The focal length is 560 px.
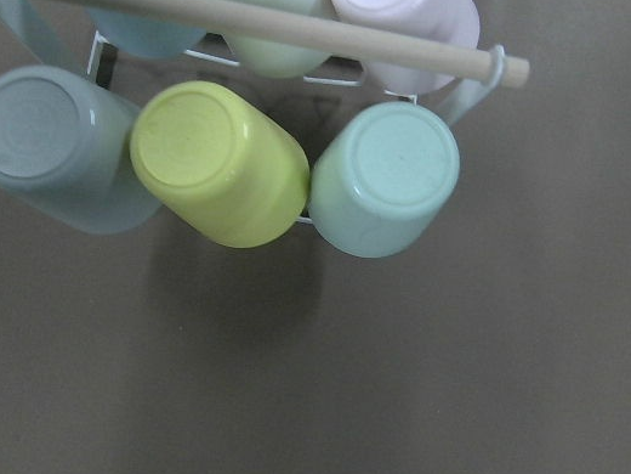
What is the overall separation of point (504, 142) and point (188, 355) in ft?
0.76

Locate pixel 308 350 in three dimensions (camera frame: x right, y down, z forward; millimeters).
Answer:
(-4, 66, 332)

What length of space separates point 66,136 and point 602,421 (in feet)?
1.02

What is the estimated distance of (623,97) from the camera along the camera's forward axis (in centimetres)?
35.5

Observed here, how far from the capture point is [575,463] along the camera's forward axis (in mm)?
312

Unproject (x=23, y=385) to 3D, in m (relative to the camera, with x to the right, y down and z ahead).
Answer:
(-0.169, 0.086, 0.337)

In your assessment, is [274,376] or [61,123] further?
[274,376]

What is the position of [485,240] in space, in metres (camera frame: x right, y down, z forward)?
(0.103, 0.002, 0.337)

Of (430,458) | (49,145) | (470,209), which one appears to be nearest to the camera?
(49,145)

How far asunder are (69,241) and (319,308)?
157 mm

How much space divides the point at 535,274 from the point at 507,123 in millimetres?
96

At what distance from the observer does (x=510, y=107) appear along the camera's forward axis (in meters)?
0.35

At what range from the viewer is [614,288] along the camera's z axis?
330 mm

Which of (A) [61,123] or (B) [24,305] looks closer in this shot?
(A) [61,123]

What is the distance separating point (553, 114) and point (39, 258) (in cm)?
33.2

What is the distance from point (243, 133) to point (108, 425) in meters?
0.21

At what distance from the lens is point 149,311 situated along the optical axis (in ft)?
1.12

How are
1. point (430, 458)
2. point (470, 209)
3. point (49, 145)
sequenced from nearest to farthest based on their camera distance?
point (49, 145)
point (430, 458)
point (470, 209)

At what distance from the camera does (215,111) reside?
0.21 metres

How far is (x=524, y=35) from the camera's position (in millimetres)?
367

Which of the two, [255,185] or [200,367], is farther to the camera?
[200,367]

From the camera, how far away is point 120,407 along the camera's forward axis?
1.087ft

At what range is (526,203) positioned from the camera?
34.1 cm
